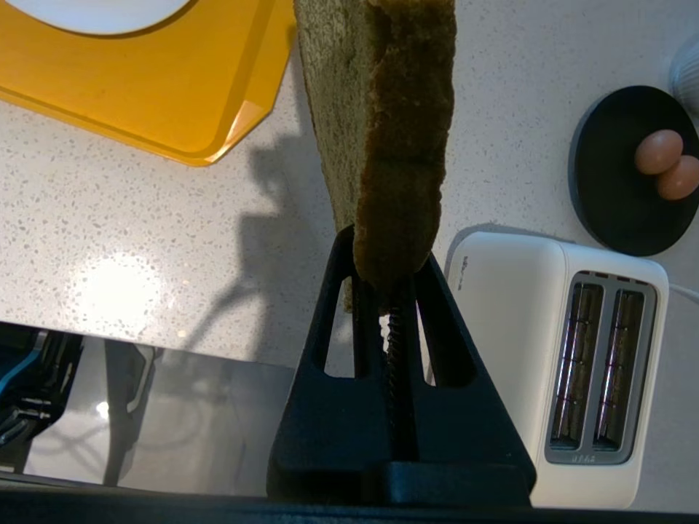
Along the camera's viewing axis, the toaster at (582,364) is 0.368 m out.
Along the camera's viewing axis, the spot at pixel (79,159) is 0.386 m out.
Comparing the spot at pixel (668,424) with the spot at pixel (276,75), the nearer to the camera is the spot at pixel (276,75).
